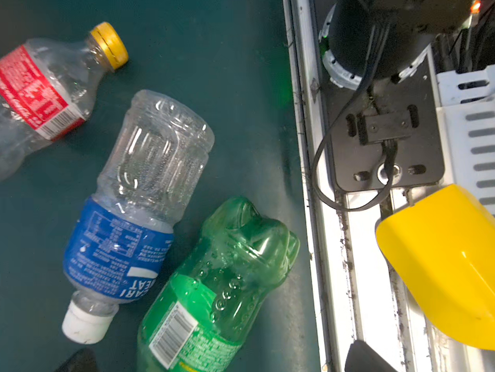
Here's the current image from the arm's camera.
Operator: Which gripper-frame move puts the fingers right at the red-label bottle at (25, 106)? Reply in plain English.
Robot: Looks like 14 centimetres to the left, 6 centimetres up and 14 centimetres forward.
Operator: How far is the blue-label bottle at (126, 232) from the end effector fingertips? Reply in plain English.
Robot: Looks like 9 centimetres.
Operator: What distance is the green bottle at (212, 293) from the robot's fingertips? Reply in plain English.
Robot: About 5 centimetres straight-line.
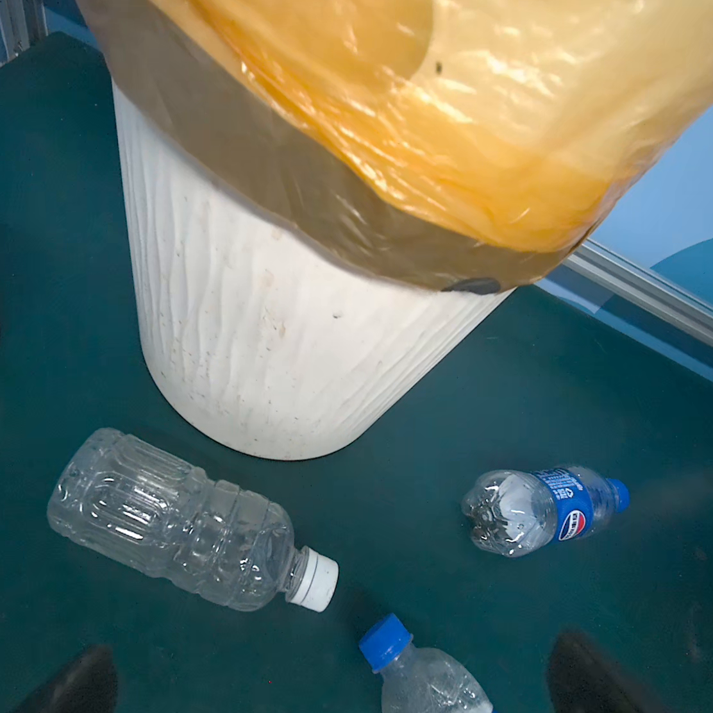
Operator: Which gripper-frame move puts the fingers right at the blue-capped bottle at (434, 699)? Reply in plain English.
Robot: Looks like 6 centimetres to the right, 16 centimetres down and 8 centimetres forward.
